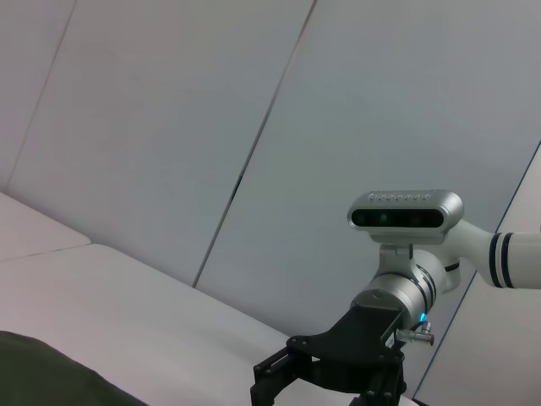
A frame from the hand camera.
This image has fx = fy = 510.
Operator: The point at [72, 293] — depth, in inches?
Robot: I'd say 25.4 inches.
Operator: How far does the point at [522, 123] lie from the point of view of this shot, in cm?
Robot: Its depth is about 75.1 centimeters.
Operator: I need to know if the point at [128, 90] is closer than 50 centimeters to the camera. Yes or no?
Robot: No.
